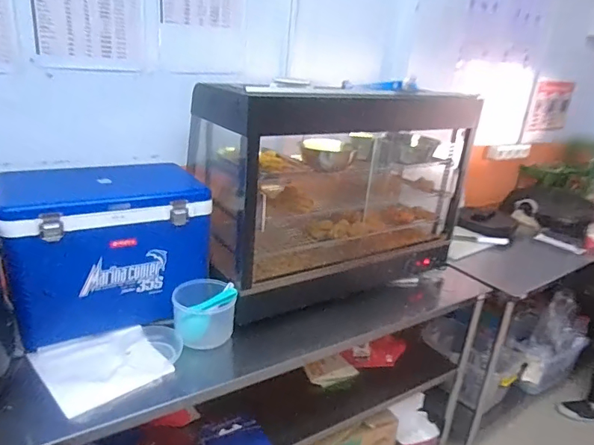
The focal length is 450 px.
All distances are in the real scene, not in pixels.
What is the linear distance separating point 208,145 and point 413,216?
0.940 meters

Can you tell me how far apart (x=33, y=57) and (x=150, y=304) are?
3.056 ft

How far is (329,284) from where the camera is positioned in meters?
1.637

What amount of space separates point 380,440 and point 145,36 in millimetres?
1843

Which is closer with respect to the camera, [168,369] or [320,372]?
[168,369]

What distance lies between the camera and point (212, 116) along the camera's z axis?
1467 mm

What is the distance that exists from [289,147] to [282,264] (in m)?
0.637

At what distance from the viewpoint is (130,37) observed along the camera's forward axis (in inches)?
64.24

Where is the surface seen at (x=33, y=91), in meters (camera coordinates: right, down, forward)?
(-0.945, -0.470, 1.620)

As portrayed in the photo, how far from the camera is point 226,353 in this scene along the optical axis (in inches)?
54.60

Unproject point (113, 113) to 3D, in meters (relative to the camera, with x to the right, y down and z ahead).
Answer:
(-0.731, -0.435, 1.798)

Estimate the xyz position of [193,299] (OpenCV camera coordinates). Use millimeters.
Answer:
(-313, 231, 1363)

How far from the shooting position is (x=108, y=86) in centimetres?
171.7

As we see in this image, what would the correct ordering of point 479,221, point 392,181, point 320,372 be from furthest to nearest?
1. point 479,221
2. point 392,181
3. point 320,372

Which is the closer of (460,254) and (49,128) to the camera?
(49,128)

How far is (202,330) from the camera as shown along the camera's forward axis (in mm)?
1366

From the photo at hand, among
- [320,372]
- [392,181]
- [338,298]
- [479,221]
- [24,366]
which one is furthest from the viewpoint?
[479,221]

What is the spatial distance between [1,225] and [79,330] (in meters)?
0.359

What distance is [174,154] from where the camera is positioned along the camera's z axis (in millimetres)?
1936

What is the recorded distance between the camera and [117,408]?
1.120 m

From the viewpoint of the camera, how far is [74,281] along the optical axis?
1.236 metres

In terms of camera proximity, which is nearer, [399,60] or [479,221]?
[399,60]

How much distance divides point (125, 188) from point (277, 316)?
63.8cm
